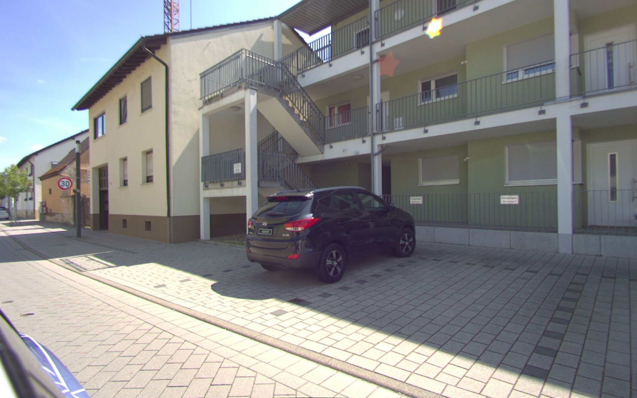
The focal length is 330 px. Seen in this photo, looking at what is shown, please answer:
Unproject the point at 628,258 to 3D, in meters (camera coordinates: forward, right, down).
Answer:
(6.51, 6.18, 1.15)

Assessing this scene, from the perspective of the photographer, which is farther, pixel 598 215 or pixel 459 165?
pixel 459 165

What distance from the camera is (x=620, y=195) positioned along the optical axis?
28.7ft

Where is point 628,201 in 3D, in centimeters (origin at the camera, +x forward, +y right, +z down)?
(867, 826, 10)

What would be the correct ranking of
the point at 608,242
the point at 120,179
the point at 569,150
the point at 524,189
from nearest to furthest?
the point at 608,242
the point at 569,150
the point at 524,189
the point at 120,179

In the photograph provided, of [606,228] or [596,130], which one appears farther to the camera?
[596,130]

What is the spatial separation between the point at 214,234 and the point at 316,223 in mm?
8434

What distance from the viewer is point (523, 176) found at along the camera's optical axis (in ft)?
31.8

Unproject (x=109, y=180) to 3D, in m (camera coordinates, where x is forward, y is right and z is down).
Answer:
(17.05, -10.49, -0.85)

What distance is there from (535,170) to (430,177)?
356 cm

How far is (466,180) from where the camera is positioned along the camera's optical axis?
448 inches

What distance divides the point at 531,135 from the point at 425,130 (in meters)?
2.88

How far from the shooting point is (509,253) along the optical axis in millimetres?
7940

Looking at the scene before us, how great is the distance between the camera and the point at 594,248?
23.8 ft

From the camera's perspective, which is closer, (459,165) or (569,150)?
(569,150)

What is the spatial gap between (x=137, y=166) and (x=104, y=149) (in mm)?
5423

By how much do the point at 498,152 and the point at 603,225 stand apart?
10.2ft

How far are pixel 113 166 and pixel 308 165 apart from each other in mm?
9792

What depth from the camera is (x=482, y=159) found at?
10.3 metres

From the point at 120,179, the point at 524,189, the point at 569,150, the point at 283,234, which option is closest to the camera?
the point at 283,234

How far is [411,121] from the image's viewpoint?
12.6 metres

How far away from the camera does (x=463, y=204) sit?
11339 mm

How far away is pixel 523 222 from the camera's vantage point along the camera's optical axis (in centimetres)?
953
